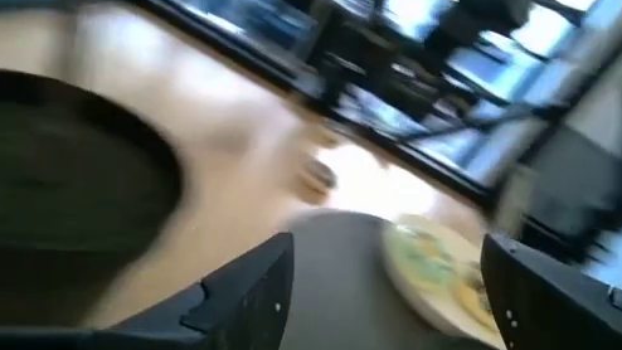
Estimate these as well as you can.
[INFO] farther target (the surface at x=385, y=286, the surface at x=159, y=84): The surface at x=159, y=84.
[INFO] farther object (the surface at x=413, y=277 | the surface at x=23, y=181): The surface at x=413, y=277.
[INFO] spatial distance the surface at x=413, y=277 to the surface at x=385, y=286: 2.9 cm.
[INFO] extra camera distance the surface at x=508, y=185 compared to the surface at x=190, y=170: 35.4 cm.
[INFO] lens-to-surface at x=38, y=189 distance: 18.3 cm.
